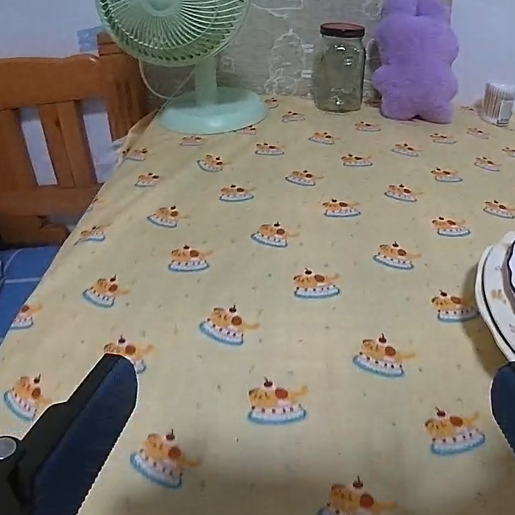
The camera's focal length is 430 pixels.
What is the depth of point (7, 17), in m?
0.597
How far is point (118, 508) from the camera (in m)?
0.188
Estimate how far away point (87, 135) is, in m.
0.765
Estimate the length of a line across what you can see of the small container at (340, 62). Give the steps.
Physical span: about 8.0 cm
Edges: (315, 65), (365, 69)
Span in pixels = sqrt((365 - 315)^2 + (69 - 65)^2) = 50 px
